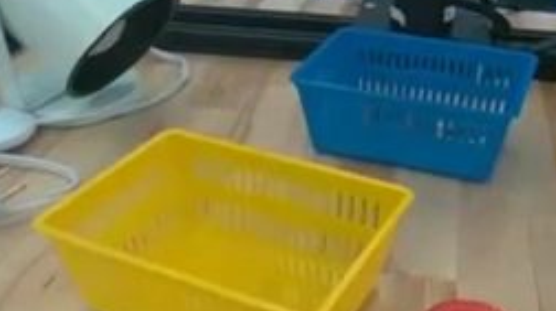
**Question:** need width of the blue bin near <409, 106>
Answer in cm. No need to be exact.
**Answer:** approximately 14 cm

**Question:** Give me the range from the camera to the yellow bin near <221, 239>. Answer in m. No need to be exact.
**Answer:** approximately 0.42 m

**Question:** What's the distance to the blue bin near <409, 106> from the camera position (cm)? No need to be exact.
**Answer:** approximately 46 cm

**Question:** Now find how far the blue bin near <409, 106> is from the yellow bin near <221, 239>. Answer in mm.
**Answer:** approximately 147 mm

